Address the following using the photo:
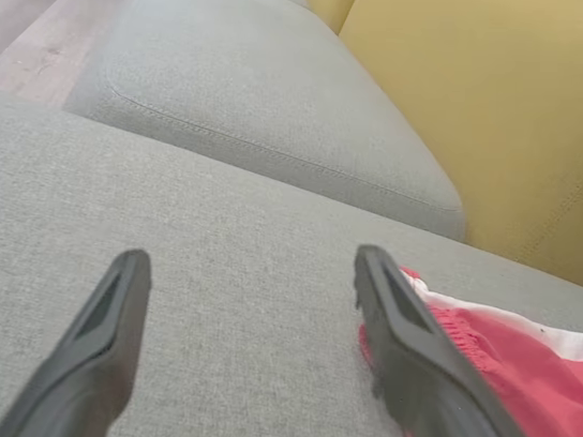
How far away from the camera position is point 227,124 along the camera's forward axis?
0.624 metres

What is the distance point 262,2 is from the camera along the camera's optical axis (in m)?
1.229

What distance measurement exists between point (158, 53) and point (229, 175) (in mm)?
317

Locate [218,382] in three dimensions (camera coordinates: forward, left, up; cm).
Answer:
(24.6, 3.5, -7.8)

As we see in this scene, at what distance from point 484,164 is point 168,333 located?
692 millimetres

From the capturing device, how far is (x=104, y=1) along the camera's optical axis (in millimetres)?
2046

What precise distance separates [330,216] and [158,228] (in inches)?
6.94

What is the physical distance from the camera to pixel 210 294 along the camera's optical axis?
29.3cm

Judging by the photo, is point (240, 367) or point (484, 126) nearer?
point (240, 367)

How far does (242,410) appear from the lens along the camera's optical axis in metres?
0.240

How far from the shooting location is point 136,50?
0.677 m

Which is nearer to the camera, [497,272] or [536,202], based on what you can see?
[497,272]

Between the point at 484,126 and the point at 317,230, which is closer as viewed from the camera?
the point at 317,230

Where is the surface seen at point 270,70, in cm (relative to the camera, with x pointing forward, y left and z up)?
(78.1, 3.2, 22.1)

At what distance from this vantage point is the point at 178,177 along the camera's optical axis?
1.305ft

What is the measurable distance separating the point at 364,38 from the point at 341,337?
4.121ft

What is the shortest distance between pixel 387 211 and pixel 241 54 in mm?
327

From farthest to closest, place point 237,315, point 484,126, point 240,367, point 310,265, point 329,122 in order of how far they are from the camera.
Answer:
point 484,126 → point 329,122 → point 310,265 → point 237,315 → point 240,367

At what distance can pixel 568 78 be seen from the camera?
0.739 metres

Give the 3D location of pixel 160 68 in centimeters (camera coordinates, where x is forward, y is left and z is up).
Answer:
(64.8, 16.5, 19.0)

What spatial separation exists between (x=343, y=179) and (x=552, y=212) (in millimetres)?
287

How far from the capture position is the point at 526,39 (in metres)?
0.841

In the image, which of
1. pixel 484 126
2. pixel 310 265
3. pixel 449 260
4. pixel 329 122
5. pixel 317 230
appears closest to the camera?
pixel 310 265
